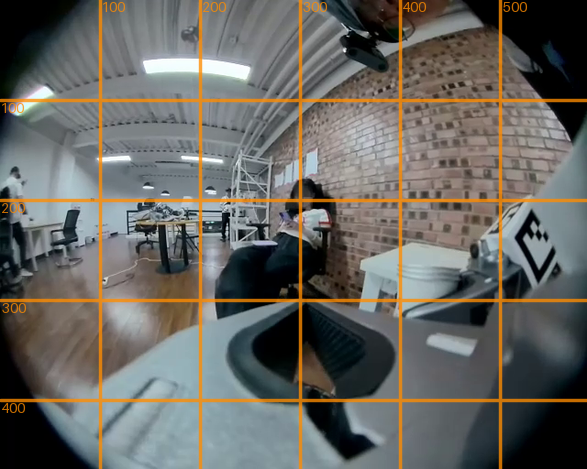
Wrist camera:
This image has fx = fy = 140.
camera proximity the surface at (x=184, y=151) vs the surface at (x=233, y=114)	The surface at (x=233, y=114).
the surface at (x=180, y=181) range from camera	3.46 m.
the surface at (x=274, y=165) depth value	2.31 m.
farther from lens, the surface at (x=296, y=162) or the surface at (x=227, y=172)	The surface at (x=227, y=172).
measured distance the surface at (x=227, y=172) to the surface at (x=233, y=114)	2.44 m.
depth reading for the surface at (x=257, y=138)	2.55 m.
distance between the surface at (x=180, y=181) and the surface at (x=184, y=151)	0.97 m.
